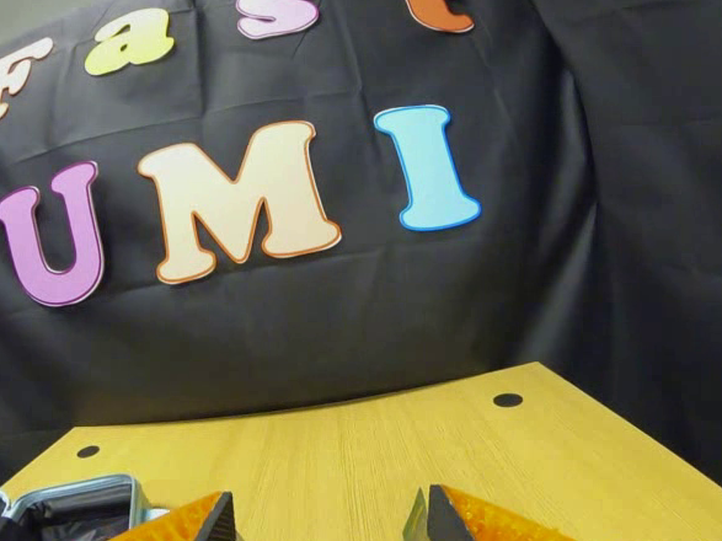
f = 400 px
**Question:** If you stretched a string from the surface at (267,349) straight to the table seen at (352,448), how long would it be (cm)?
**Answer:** 29.8 centimetres

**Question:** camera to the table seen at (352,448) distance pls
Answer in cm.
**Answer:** 61.1 centimetres

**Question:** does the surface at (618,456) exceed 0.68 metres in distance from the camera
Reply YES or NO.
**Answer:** NO

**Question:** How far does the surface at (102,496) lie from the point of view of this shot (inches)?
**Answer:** 15.2 inches

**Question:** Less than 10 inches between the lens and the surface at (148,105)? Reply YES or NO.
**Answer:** NO

